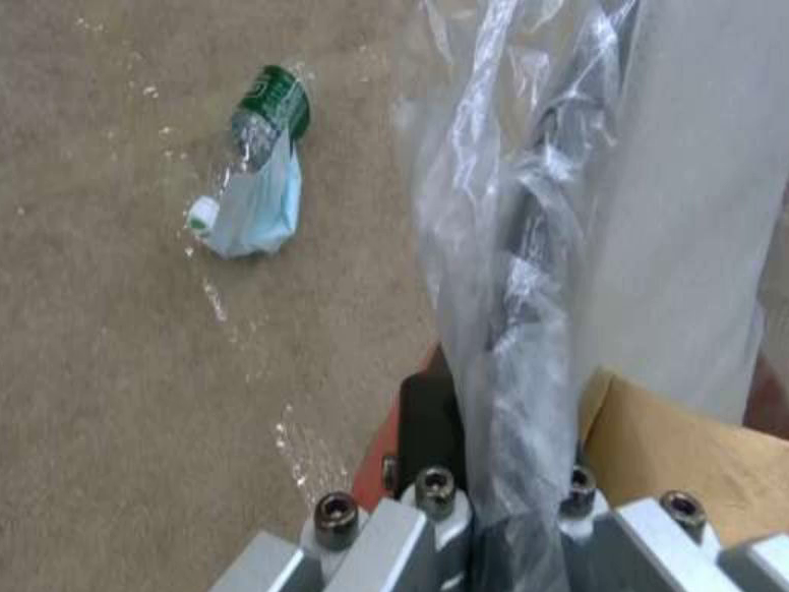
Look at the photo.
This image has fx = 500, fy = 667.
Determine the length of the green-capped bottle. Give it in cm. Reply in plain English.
Taking its longest dimension, the green-capped bottle measures about 9.2 centimeters.

